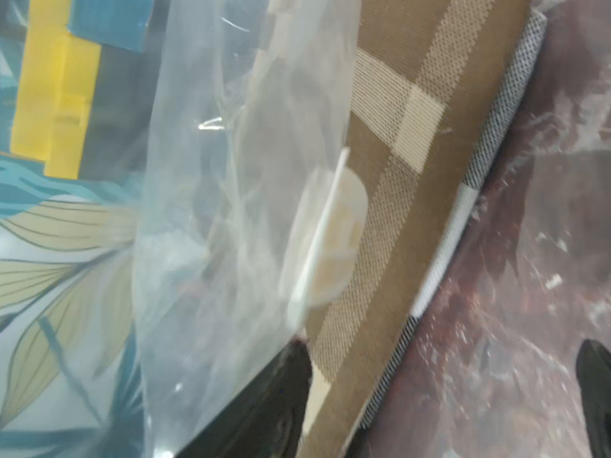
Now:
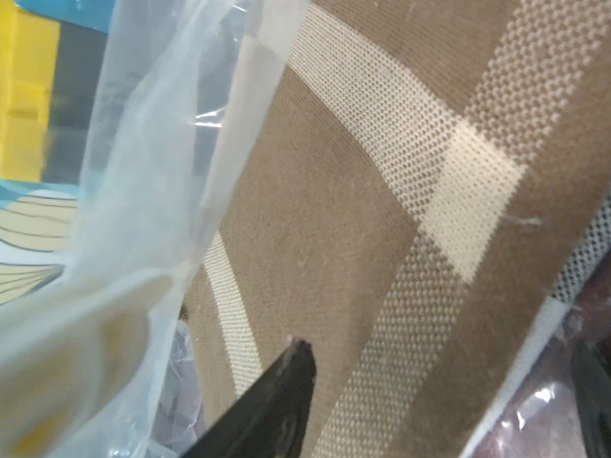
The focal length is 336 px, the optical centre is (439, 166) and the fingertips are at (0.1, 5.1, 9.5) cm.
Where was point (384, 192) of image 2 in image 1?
[370, 136]
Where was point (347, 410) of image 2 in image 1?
[352, 271]
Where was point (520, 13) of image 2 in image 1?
[440, 28]
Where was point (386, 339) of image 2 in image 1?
[375, 220]
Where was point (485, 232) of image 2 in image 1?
[427, 142]
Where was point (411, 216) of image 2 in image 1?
[387, 145]
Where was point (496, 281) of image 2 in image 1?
[434, 167]
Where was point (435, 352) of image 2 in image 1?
[403, 217]
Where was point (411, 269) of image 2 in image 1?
[388, 175]
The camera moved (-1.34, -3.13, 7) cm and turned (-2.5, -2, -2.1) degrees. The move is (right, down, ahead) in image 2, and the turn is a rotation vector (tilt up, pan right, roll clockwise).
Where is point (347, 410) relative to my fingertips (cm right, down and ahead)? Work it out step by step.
In image 1: (352, 271)
Lens distortion: small
Without the rotation = (352, 271) rotated by (2.5, 2, 2.1) degrees = (362, 251)
Shift in y = 251 - 410 = -159 px
Pixels from centre = 251 - 166 = 85 px
Depth = (focal length · move down - pixels from centre · move ahead) / shift = (336 · (-3.13) - 85 · 7) / (-159) = (-1051.68 - 595) / (-159) = -1646.68 / (-159) = 10.4 cm
Right of the camera ≈ -2.8 cm
Down from the camera ≈ 7.1 cm
From the fingertips = (right, down, depth) - fingertips = (-2.8, 7.1, 10.4) - (0.1, 5.1, 9.5) = (-2.9, 2.0, 0.9) cm
Between the fingers? no
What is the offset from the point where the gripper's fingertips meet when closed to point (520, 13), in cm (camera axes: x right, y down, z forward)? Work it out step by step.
In image 1: (440, 28)
Lens distortion: small
Without the rotation = (440, 28) rotated by (2.5, 2, 2.1) degrees = (457, 11)
Shift in x = 457 - 520 = -63 px
Pixels from centre = 457 - 439 = 18 px
Depth = (focal length · move right - pixels from centre · move ahead) / shift = (336 · (-1.34) - 18 · 7) / (-63) = (-450.24 - 126) / (-63) = -576.24 / (-63) = 9.1 cm
Right of the camera ≈ 2.2 cm
Down from the camera ≈ -3.9 cm
From the fingertips = (right, down, depth) - fingertips = (2.2, -3.9, 9.1) - (0.1, 5.1, 9.5) = (2.1, -9.0, -0.4) cm
Between the fingers? no
